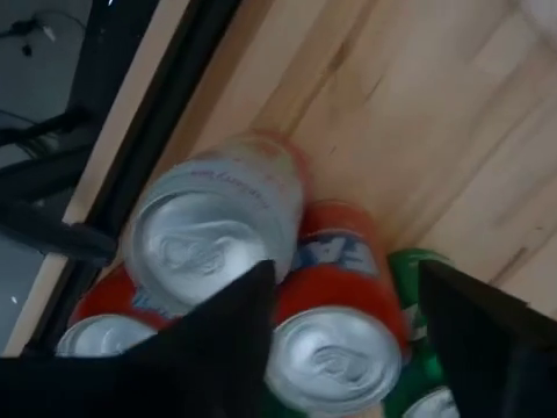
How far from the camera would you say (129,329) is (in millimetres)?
154

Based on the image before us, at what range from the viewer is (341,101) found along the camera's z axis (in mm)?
230

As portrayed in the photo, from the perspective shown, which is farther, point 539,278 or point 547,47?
point 539,278

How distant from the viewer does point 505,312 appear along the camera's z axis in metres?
0.07

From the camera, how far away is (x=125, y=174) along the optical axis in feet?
0.82

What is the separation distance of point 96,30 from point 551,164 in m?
0.63

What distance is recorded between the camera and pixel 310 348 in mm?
145

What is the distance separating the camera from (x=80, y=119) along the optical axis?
639 mm

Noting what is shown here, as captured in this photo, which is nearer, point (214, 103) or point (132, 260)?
point (132, 260)

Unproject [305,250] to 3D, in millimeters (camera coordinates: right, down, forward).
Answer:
(13, 19, 174)

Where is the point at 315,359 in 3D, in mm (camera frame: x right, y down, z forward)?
(15, 59, 146)

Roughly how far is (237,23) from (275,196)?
13.2 centimetres

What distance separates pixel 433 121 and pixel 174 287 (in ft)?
0.58

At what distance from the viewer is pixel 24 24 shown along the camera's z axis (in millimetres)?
1100

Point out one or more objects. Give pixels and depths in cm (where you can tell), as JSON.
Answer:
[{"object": "red can", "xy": [330, 319], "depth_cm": 14.1}, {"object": "silver-white can", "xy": [214, 221], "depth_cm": 13.4}, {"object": "green can", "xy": [413, 269]}]

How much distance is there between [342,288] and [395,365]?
3.6 centimetres

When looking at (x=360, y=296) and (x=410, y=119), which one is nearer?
(x=360, y=296)

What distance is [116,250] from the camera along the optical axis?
0.882 feet
